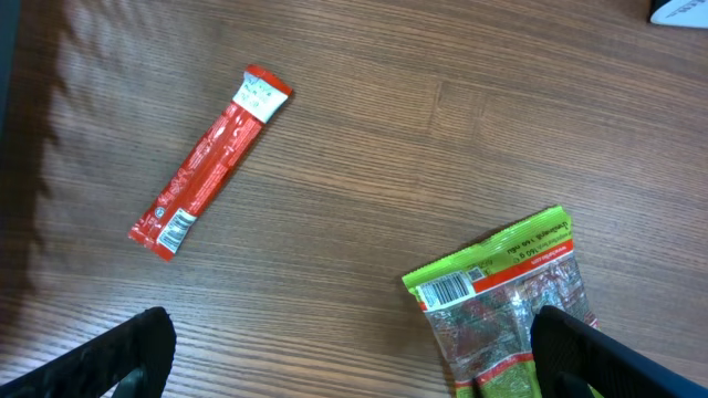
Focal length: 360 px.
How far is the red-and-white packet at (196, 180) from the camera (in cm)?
25.7
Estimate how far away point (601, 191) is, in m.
0.295
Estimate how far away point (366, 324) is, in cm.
28.5
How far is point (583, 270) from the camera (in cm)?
30.1
